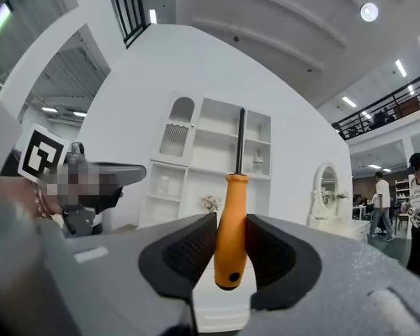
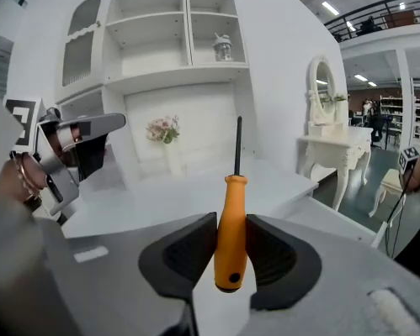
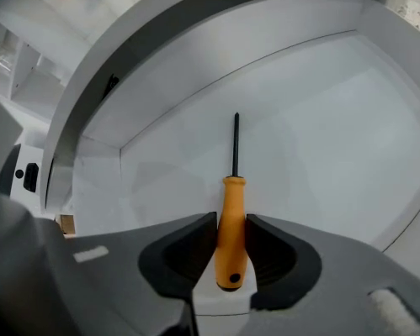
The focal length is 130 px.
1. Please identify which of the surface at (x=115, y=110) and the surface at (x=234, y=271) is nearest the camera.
surface at (x=234, y=271)
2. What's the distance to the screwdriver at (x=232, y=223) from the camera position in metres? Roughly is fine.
0.1
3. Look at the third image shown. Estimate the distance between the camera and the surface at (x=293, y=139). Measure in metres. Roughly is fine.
0.1
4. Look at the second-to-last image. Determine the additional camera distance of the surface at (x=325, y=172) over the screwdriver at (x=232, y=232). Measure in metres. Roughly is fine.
1.2
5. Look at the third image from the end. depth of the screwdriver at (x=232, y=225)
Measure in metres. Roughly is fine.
0.1
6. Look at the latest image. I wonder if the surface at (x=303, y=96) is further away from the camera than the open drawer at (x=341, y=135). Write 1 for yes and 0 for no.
1
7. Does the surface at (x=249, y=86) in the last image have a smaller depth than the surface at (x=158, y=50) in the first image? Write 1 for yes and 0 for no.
1
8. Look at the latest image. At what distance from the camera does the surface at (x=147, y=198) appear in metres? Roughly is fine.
0.2
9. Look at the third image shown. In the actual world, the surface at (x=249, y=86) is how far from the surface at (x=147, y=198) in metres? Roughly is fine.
0.2
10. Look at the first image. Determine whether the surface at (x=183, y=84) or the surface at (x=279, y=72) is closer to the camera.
surface at (x=183, y=84)
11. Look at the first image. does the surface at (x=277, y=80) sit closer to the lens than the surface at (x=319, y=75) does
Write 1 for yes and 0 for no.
1
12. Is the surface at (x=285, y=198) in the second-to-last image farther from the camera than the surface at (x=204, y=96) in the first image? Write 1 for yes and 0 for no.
0
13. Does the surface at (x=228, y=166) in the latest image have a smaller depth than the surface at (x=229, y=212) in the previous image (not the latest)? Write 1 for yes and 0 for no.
0
